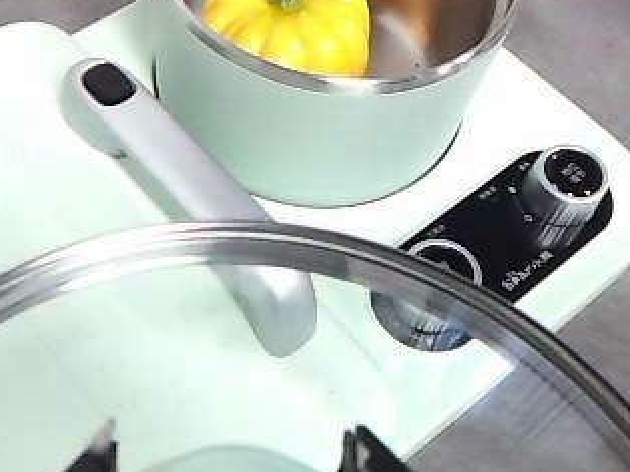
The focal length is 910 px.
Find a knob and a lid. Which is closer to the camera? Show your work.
Knob: at (566, 183), depth ~ 40.8 cm
Lid: at (121, 332), depth ~ 33.9 cm
Compare the depths: 33.9 < 40.8
Closer to the camera: lid
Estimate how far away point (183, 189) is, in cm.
33.3
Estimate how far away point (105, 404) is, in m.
0.325
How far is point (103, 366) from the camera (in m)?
0.332
